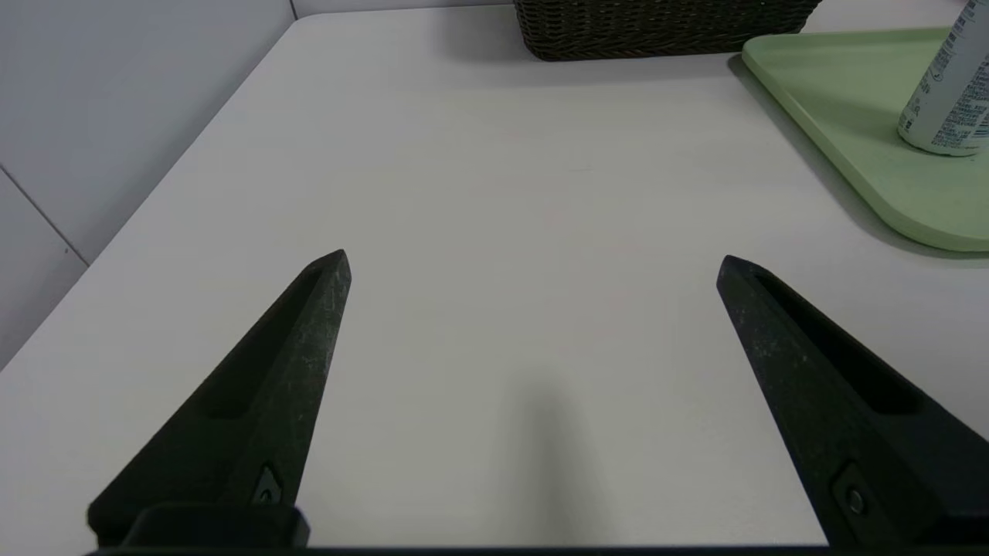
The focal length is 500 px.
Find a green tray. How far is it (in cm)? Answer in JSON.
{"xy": [839, 78], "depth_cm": 37.8}
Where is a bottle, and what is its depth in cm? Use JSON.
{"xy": [946, 113], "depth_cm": 28.6}
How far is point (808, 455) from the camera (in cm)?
8.9
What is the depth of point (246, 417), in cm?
7.4
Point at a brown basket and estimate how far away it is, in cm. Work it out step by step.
Pixel: (575, 29)
Edge pixels: (521, 30), (800, 30)
Size in the image = 800 - 521 = 279 px
True size ~ 23.6 cm
Depth = focal length * true size / size in the image = 500 * 23.6 / 279 = 42.3 cm
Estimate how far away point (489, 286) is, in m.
0.24
